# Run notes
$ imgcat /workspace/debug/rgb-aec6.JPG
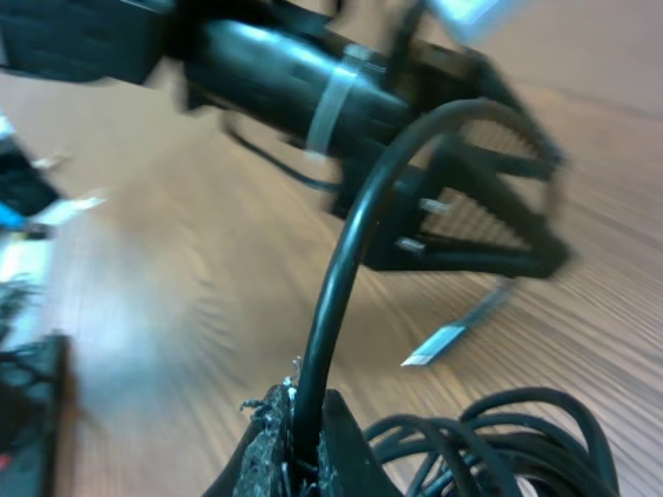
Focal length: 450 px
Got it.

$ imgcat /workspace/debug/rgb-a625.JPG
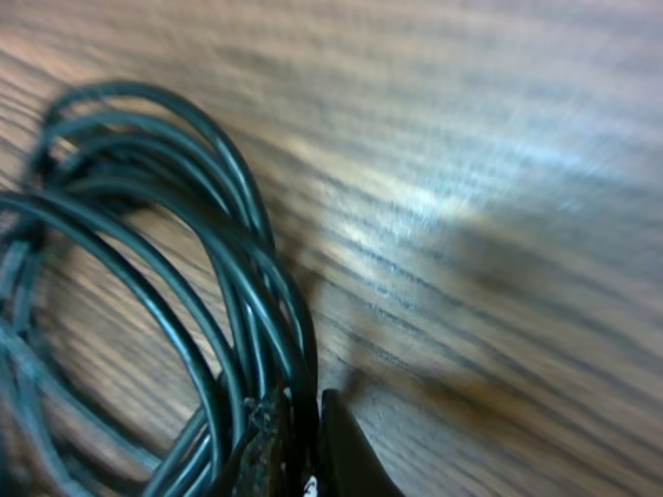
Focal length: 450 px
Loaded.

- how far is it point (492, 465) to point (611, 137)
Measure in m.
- Between point (492, 465) and point (611, 137), the distance is 0.085 meters.
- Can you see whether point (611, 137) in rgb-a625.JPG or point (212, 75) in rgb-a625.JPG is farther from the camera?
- Comparing point (611, 137) in rgb-a625.JPG with point (212, 75) in rgb-a625.JPG, the object at greater depth is point (212, 75) in rgb-a625.JPG.
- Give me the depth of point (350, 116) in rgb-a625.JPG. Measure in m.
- Looking through the camera, point (350, 116) in rgb-a625.JPG is about 0.126 meters away.
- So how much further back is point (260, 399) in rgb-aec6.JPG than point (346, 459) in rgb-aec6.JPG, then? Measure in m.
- The additional distance from the camera to point (260, 399) in rgb-aec6.JPG, beyond point (346, 459) in rgb-aec6.JPG, is 0.348 meters.
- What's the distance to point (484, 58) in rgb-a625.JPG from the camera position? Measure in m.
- In camera coordinates, point (484, 58) in rgb-a625.JPG has a depth of 0.115 meters.
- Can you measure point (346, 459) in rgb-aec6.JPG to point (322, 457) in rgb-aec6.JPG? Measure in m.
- The segment joining point (346, 459) in rgb-aec6.JPG and point (322, 457) in rgb-aec6.JPG has a length of 0.004 meters.
